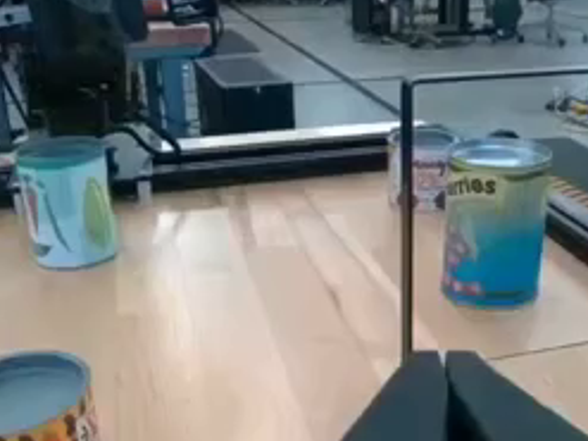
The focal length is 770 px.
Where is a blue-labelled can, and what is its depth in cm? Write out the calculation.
Position in the image: (60, 163)
Endpoints: (57, 140), (73, 268)
Size in pixels = sqrt((73 - 57)^2 + (268 - 140)^2) = 129 px
Actual size: about 9.9 cm
Depth = focal length * actual size / size in pixels = 770 * 9.9 / 129 = 59.1 cm
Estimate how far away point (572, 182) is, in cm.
351.6
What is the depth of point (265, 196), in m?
0.722
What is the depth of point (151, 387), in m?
0.430
